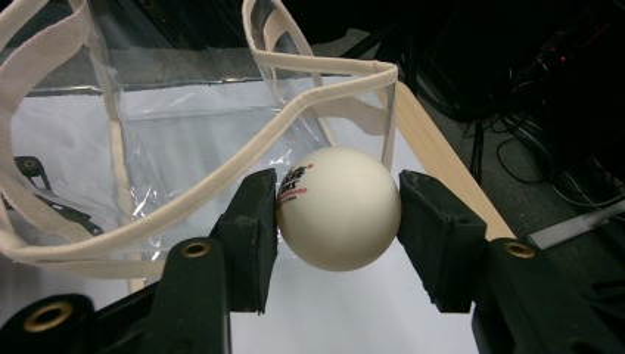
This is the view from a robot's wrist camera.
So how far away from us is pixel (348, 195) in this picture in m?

0.085 metres

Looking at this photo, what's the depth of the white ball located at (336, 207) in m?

0.084 metres

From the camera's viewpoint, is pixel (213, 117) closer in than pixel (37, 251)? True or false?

false

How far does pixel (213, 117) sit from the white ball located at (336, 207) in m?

0.343 metres

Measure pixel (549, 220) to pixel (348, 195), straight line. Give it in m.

1.602 metres

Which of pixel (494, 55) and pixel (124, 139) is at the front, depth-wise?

pixel (124, 139)

